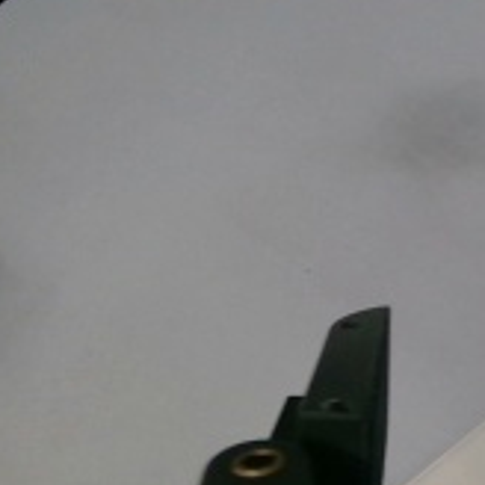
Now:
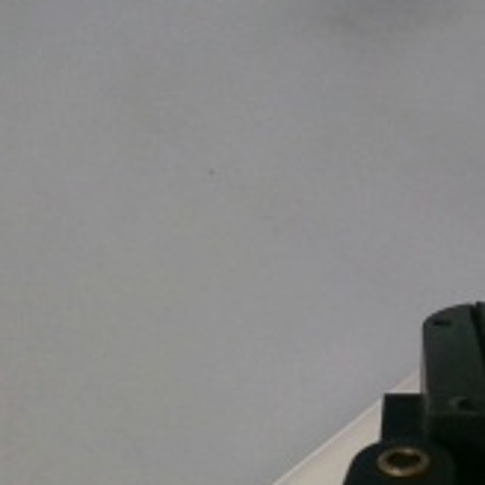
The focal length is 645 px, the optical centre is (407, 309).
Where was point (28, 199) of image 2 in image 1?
[154, 288]
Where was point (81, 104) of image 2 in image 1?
[193, 213]
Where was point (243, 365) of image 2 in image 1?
hidden
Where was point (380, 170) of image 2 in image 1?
[441, 273]
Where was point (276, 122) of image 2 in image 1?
[357, 234]
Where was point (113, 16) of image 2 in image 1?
[214, 143]
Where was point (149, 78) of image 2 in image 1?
[249, 195]
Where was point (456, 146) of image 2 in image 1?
out of view
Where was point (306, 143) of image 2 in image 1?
[382, 251]
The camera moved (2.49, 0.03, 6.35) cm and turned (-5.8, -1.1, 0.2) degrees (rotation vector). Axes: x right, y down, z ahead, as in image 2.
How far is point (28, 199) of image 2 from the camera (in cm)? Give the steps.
Match in image 1: (154, 288)
Lens distortion: small
Without the rotation = (154, 288) rotated by (5.8, 1.1, -0.2) degrees = (166, 223)
Parallax in x = 166 − 28 = 138 px
Pixels from centre = 166 − 407 = -241 px
Depth = (focal length × move right − pixels from centre × move ahead) / parallax = (645 × 2.49 − (-241) × 6.35) / 138 = (1606.05 − (-1530.35)) / 138 = 3136.4 / 138 = 22.7 cm
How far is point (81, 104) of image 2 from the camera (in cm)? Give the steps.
Match in image 1: (193, 213)
Lens distortion: small
Without the rotation = (193, 213) rotated by (5.8, 1.1, -0.2) degrees = (202, 147)
Parallax in x = 202 − 81 = 121 px
Pixels from centre = 202 − 407 = -205 px
Depth = (focal length × move right − pixels from centre × move ahead) / parallax = (645 × 2.49 − (-205) × 6.35) / 121 = (1606.05 − (-1301.75)) / 121 = 2907.8 / 121 = 24.0 cm
